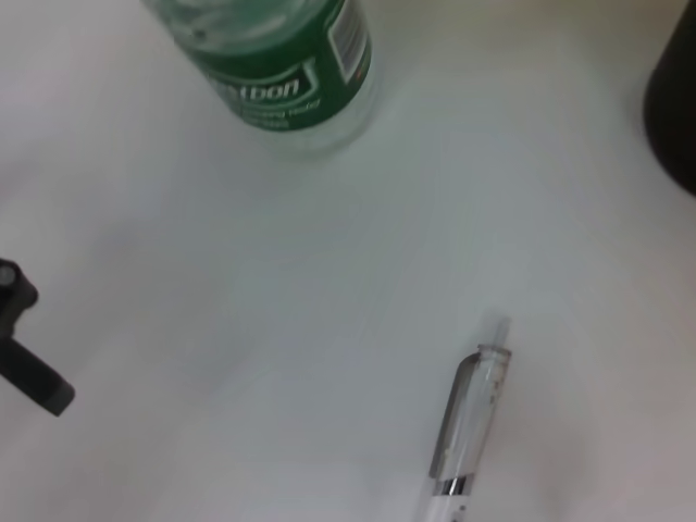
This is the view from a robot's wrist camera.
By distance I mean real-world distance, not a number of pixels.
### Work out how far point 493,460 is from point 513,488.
1.1 centimetres.

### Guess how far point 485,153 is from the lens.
24.9 centimetres.

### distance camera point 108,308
26.1 centimetres.

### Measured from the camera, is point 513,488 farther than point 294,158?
No.

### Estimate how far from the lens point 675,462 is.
21.4 centimetres.

